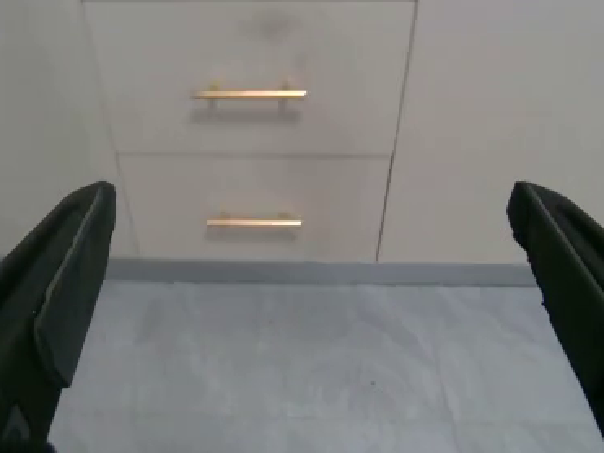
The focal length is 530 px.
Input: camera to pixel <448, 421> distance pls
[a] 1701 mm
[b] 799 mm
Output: [b]
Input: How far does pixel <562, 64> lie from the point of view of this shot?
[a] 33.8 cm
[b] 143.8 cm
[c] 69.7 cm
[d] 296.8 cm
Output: [c]
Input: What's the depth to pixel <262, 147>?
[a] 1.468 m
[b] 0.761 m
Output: [b]
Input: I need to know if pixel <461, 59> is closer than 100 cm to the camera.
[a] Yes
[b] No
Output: [a]
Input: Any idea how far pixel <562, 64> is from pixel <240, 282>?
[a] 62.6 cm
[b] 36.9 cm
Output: [a]
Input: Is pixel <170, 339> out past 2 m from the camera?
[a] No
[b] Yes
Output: [a]
